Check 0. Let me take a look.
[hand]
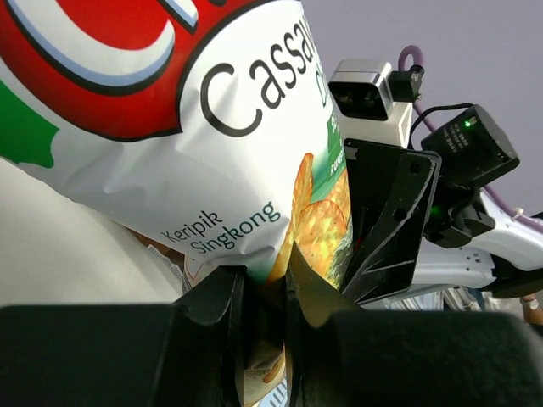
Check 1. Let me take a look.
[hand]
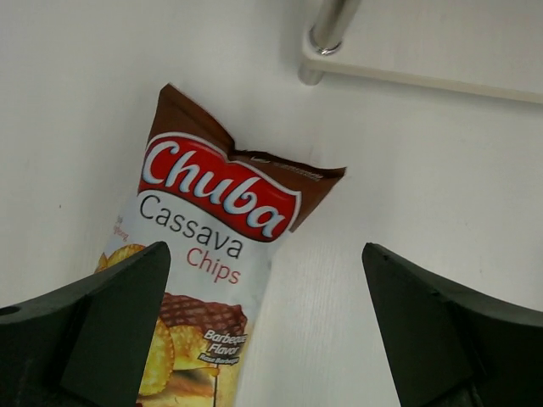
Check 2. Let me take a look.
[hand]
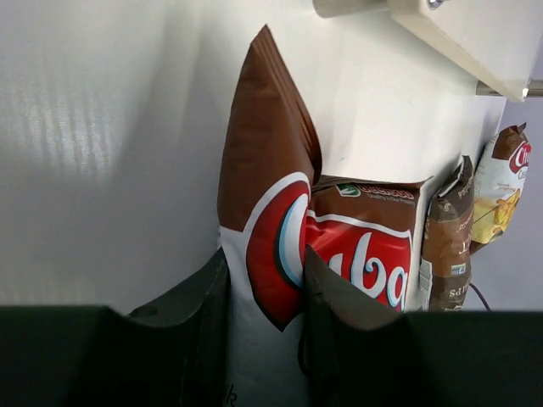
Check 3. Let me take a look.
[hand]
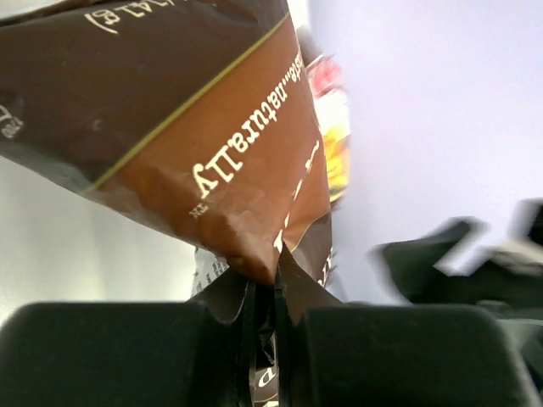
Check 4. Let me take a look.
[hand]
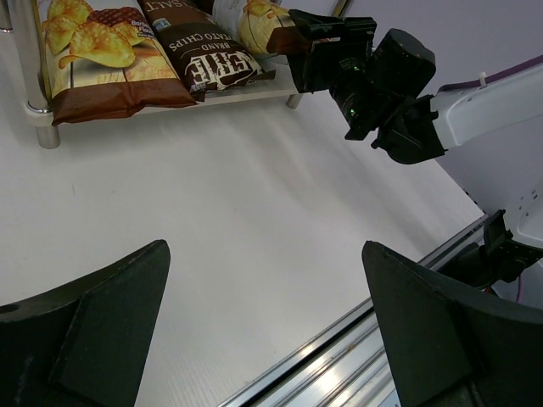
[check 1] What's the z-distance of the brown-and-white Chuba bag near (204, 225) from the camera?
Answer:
24.4cm
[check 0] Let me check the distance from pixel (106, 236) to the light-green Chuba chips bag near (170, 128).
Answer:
35.6cm
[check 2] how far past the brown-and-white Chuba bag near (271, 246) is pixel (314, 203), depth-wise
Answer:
4.3cm
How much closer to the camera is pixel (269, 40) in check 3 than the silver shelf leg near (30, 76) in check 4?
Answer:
25.9cm
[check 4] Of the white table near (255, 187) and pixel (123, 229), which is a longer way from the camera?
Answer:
The white table near (255, 187)
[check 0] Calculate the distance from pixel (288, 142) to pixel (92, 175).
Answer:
5.0cm
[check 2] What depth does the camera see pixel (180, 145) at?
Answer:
15.5cm
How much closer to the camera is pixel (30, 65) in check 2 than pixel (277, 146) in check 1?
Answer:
22.8cm
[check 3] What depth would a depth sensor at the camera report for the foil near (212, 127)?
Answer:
8.5cm
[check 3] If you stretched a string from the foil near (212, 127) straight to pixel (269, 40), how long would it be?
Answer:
3.9cm
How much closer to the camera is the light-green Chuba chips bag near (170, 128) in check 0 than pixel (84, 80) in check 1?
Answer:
24.8cm
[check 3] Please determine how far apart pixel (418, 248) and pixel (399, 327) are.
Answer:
27.0cm
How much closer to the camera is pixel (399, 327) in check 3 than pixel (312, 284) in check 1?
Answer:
29.7cm
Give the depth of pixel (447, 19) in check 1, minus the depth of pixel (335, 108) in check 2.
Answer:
4.5cm
